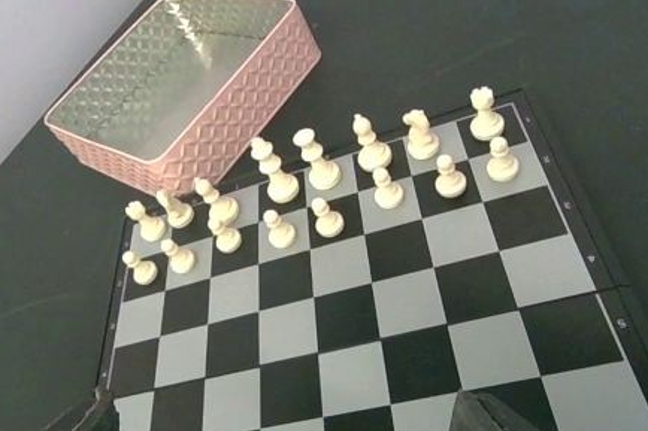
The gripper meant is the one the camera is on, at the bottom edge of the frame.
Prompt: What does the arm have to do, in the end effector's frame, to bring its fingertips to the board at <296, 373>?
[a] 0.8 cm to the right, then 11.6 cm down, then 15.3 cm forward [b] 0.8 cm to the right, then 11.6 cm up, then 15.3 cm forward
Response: a

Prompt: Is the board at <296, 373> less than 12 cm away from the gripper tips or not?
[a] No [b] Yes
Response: a

